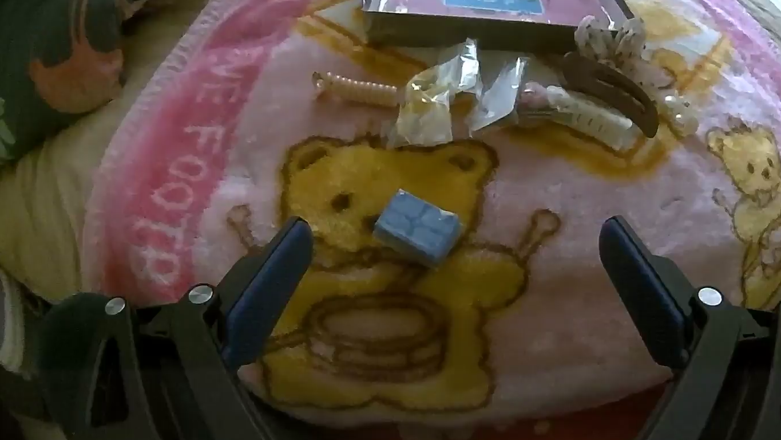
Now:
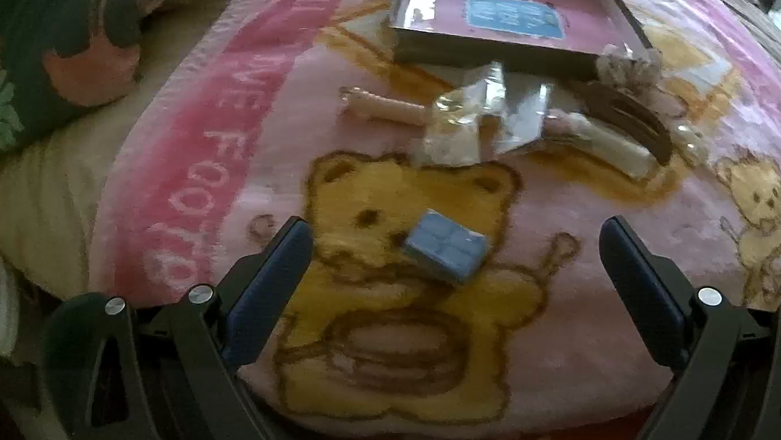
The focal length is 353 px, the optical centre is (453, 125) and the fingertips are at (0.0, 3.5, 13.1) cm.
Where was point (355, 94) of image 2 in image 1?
[328, 80]
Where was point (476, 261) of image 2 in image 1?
[448, 241]
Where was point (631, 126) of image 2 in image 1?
[614, 97]
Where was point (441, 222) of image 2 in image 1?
[412, 202]
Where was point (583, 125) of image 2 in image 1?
[561, 98]
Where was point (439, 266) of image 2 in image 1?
[410, 247]
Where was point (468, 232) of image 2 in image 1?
[440, 211]
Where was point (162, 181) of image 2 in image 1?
[145, 179]
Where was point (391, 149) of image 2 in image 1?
[364, 131]
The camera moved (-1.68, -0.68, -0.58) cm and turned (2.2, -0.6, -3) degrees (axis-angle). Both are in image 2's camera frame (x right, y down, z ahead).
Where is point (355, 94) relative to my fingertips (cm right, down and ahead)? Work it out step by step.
Same point in image 1: (328, 80)
Lens distortion: too large to triangulate
Estimated depth ≈ 28.2 cm
Right of the camera ≈ -8.0 cm
Down from the camera ≈ -2.5 cm
Offset = (right, down, depth) - fingertips = (-8.0, -2.5, 28.2) - (0.0, 3.5, 13.1) = (-8.0, -6.0, 15.1) cm
Between the fingers? no
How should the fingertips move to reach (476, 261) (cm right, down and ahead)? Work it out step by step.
Same point in image 1: (448, 241)
Lens distortion: small
Corrected for the turn = (448, 241) rotated by (-2.2, 0.6, 3) degrees = (445, 256)
Disparity in x = 445 - 476 = -31 px
Pixels from centre = 445 - 453 = -8 px
Depth = (focal length * move right - pixels from centre * move ahead) / disparity = (353 * (-1.68) - (-8) * (-0.58)) / (-31) = (-593.04 - 4.64) / (-31) = -597.68 / (-31) = 19.3 cm
Right of the camera ≈ 1.3 cm
Down from the camera ≈ 7.9 cm
Offset = (right, down, depth) - fingertips = (1.3, 7.9, 19.3) - (0.0, 3.5, 13.1) = (1.3, 4.4, 6.2) cm
Between the fingers? no
